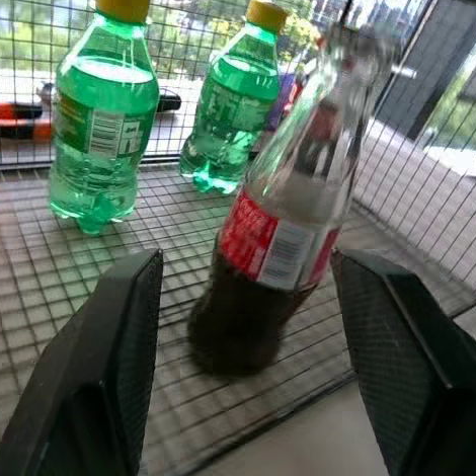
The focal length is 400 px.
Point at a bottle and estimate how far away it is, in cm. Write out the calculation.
Pixel: (240, 86)
Edges: (205, 82), (269, 109)
Apparent span = √((269 − 205)² + (109 − 82)²) = 69 px
Real span ≈ 5.7 cm
Depth = focal length × real span / apparent span = 400 × 5.7 / 69 = 33.0 cm
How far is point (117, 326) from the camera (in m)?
0.07
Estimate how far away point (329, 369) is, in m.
0.25
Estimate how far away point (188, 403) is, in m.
0.21
